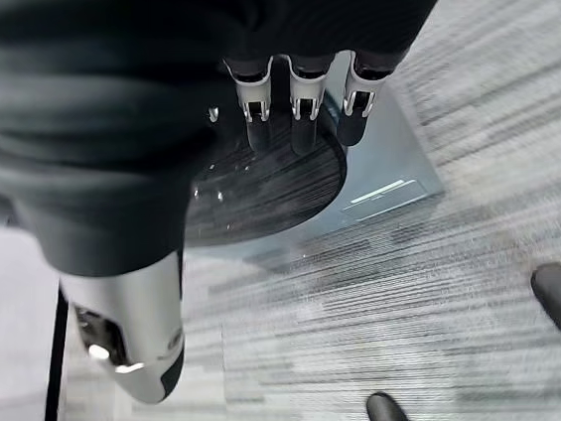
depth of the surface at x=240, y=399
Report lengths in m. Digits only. 0.74
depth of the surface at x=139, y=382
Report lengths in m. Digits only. 0.10
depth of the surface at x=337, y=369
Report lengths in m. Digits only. 0.63
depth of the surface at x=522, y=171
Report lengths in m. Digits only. 0.55
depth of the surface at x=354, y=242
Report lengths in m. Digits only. 0.68
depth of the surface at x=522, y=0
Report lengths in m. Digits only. 0.62
